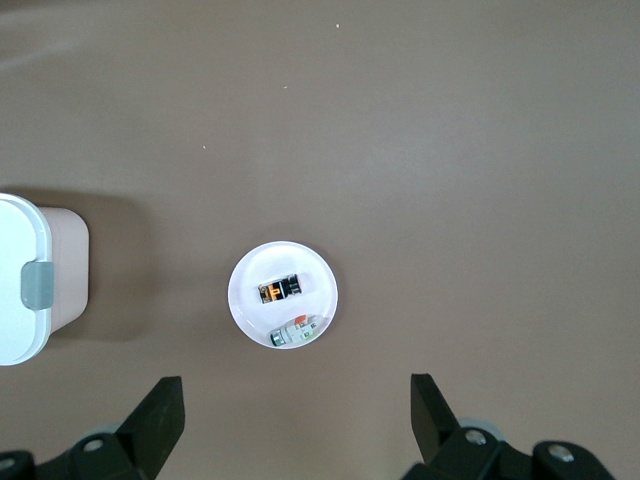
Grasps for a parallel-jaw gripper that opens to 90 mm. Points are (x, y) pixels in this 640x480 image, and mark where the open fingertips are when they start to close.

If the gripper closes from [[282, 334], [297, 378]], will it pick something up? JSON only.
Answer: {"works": false, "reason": "finger_hits_object"}

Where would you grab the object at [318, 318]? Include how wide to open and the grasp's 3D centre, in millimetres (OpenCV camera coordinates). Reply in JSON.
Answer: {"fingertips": [[290, 354], [297, 306]], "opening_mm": 87, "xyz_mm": [-48, 152, 660]}

